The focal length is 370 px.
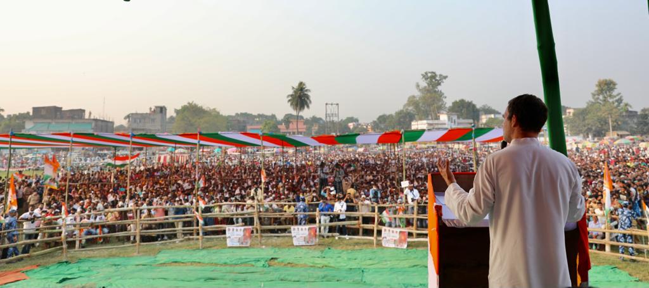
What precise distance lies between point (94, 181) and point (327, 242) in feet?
50.3

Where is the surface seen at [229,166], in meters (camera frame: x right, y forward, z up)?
(-6.27, 24.59, -1.51)

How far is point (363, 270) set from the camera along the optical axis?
22.5 feet

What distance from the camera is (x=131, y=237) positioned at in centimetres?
957

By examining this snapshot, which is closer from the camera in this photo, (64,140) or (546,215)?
(546,215)

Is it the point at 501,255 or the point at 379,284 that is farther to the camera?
the point at 379,284

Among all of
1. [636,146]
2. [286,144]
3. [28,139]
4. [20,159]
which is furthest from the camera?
[20,159]

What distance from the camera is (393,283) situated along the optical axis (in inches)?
239

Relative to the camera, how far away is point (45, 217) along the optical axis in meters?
8.48

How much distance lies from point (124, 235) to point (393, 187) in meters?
9.80

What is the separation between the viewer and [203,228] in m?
9.37

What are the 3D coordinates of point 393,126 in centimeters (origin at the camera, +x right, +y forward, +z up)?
(1153, 6228, 298)

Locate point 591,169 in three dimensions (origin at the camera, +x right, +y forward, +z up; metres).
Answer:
(12.10, 16.83, -1.18)

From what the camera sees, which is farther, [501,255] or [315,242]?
[315,242]

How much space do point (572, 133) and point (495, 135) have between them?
38025 mm

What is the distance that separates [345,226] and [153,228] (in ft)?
17.2

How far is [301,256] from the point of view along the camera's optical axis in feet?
26.4

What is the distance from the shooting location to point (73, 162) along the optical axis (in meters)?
40.7

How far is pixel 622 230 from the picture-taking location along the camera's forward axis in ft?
23.3

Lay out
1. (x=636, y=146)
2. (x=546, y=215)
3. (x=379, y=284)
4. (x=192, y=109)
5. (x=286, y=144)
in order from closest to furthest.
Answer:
(x=546, y=215), (x=379, y=284), (x=286, y=144), (x=636, y=146), (x=192, y=109)

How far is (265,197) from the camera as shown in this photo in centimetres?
1311

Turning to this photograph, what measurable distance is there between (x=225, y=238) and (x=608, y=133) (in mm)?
43921

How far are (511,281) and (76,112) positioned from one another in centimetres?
6050
